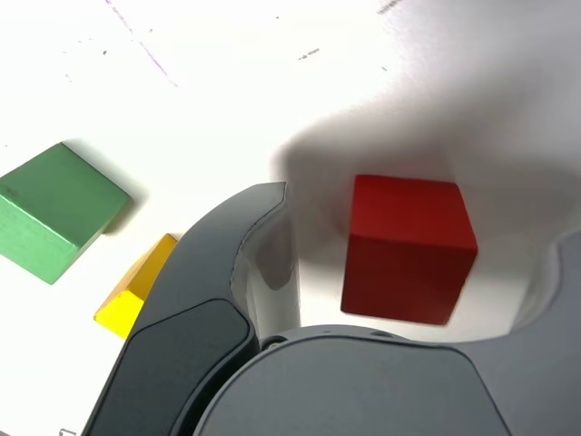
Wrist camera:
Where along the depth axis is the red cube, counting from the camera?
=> approx. 11.4 cm
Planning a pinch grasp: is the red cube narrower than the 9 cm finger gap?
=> yes
